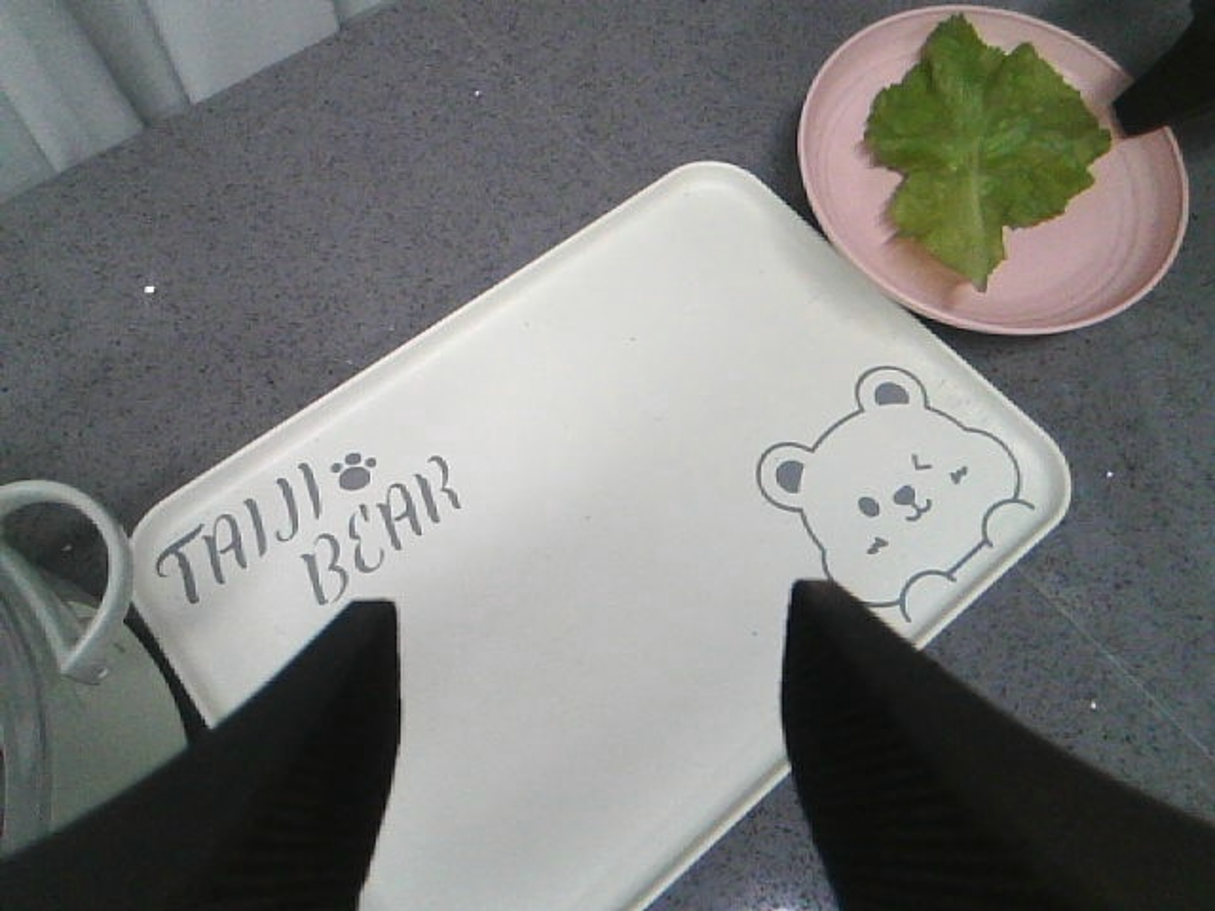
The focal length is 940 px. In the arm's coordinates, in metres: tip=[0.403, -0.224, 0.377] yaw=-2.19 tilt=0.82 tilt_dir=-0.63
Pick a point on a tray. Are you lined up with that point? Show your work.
Tray: pixel (589, 483)
Spot straight below the gripper: (564, 792)
Gap right in the picture ≈ 0.010 m
Gap up in the picture ≈ 0.137 m
Picture right, in the arm's axes = (cos(yaw), sin(yaw)) = (cos(-2.19), sin(-2.19)) = (-0.580, -0.814)
Picture up, in the arm's axes = (-sin(yaw), cos(yaw)) = (0.814, -0.580)
Move = gap right × picture right + gap up × picture up = 0.010 × (-0.580, -0.814) + 0.137 × (0.814, -0.580) = (0.106, -0.088) m
New position = tip + move = (0.403, -0.224) + (0.106, -0.088) = (0.509, -0.312) m
Distance to move = √(0.106² + (-0.088)²) = 0.138 m
Lined up (within 0.02 m)? 0.138 ≥ 0.02, so no
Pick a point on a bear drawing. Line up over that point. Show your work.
Bear drawing: pixel (900, 492)
Spot straight below the gripper: (564, 792)
Gap right in the picture ≈ 0.159 m
Gap up in the picture ≈ 0.134 m
Picture right, in the arm's axes = (cos(yaw), sin(yaw)) = (cos(-2.19), sin(-2.19)) = (-0.580, -0.814)
Picture up, in the arm's axes = (-sin(yaw), cos(yaw)) = (0.814, -0.580)
Move = gap right × picture right + gap up × picture up = 0.159 × (-0.580, -0.814) + 0.134 × (0.814, -0.580) = (0.017, -0.207) m
New position = tip + move = (0.403, -0.224) + (0.017, -0.207) = (0.420, -0.431) m
Distance to move = √(0.017² + (-0.207)²) = 0.208 m
Lined up before the move (within 0.02 m)? 0.208 ≥ 0.02, so no
